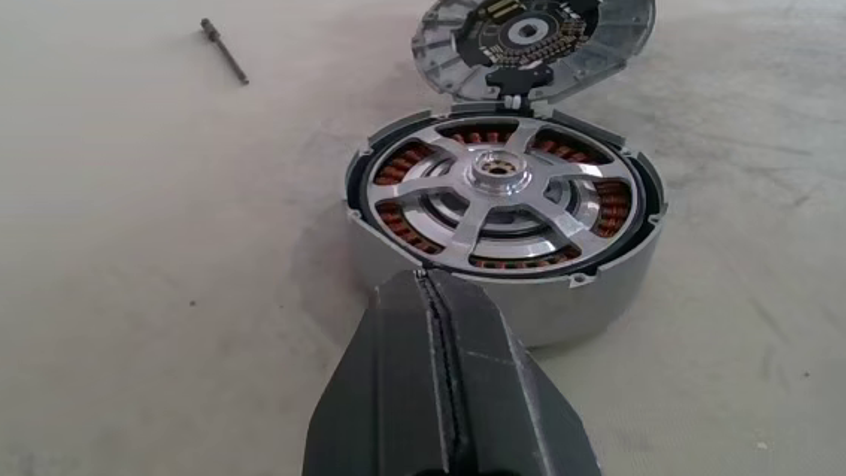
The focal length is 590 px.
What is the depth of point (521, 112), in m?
0.205
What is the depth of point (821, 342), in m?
0.159
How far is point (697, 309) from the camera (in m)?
0.171
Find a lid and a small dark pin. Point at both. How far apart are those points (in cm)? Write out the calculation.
Lid: at (539, 27), depth ≈ 22.6 cm
Small dark pin: at (211, 32), depth ≈ 33.7 cm
Difference across the image ≈ 16.1 cm
Depth difference = 33.7 - 22.6 = 11.1 cm
Straight-line distance = sqrt(difference across the image^2 + depth difference^2) = sqrt(16.1^2 + 11.1^2) = 19.6 cm
